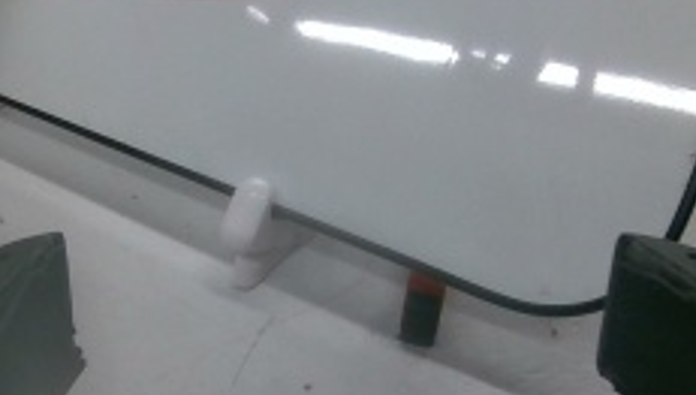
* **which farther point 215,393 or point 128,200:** Point 128,200
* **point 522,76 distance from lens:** 0.18 m
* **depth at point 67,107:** 0.23 m
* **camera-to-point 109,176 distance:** 0.25 m
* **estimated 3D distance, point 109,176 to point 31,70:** 0.05 m
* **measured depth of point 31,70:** 0.24 m
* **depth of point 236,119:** 0.21 m
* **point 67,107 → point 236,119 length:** 0.07 m
